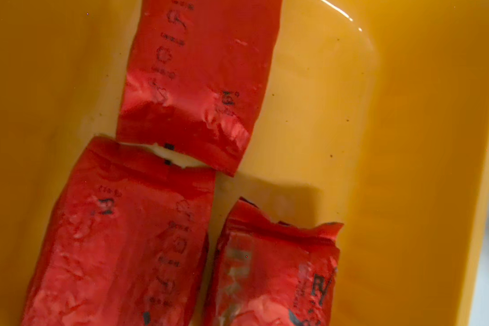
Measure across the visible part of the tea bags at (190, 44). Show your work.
Physical span ≈ 5.6 cm
Opposite edges: (137, 28), (269, 70)
Apparent span = √((269 − 137)² + (70 − 28)²) = 139 px
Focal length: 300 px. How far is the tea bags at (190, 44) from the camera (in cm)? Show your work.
Depth = focal length × physical span / apparent span = 300 × 5.6 / 139 = 12.1 cm
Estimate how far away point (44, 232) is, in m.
0.123
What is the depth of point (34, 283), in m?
0.107
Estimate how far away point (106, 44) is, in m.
0.134
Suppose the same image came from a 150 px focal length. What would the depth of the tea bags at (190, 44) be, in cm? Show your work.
Depth = focal length × physical span / apparent span = 150 × 5.6 / 139 = 6.0 cm
